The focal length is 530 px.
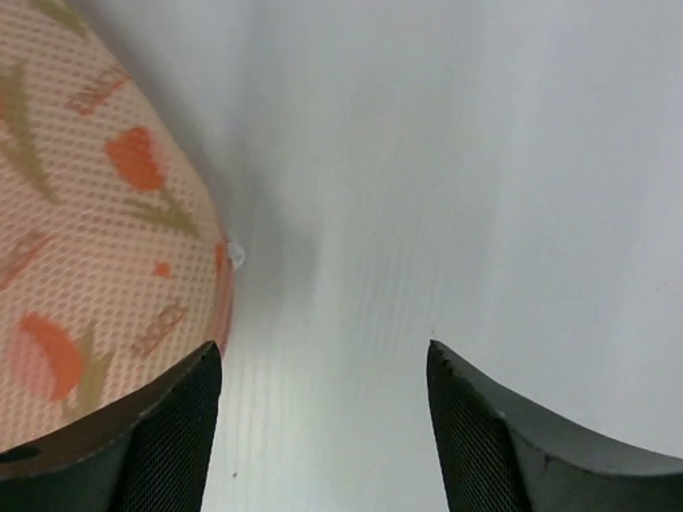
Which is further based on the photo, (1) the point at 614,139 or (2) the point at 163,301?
(1) the point at 614,139

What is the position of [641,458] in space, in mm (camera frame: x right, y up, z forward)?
(41, -28, 72)

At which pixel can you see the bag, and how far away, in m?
[20, 212], 0.156 m

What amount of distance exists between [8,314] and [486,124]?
20.0 cm

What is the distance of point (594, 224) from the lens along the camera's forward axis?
0.266m

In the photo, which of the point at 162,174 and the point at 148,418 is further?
the point at 162,174

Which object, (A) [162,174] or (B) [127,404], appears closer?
(B) [127,404]

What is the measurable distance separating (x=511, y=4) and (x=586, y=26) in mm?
40

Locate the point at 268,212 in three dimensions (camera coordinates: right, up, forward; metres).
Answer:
(-0.029, 0.017, 0.212)

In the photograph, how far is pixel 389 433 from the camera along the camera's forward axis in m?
0.254

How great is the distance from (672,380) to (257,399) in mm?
241

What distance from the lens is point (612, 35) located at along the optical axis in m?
0.248

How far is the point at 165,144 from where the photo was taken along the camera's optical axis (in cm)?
17.4

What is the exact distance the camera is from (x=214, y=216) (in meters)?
0.183

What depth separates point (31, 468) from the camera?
6.3 centimetres

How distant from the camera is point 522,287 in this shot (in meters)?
0.260

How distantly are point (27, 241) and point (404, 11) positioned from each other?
0.539 feet

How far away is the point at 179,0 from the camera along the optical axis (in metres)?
0.177
